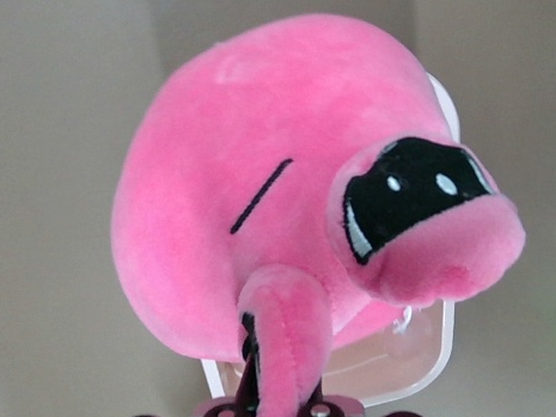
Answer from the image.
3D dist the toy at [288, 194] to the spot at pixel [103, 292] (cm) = 43.1
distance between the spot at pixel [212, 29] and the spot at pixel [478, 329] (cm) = 51.6
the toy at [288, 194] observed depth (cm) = 16.1
